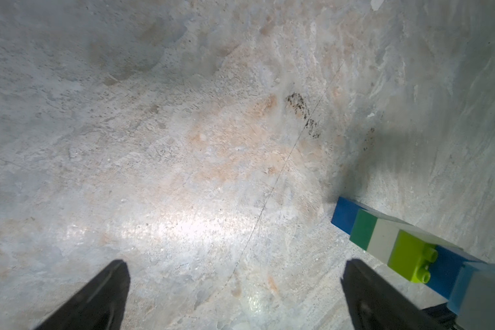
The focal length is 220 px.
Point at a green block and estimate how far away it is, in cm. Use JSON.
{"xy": [415, 253], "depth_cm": 17.1}
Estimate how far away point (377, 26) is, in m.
0.24
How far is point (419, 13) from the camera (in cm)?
26.3
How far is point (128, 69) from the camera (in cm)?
16.3
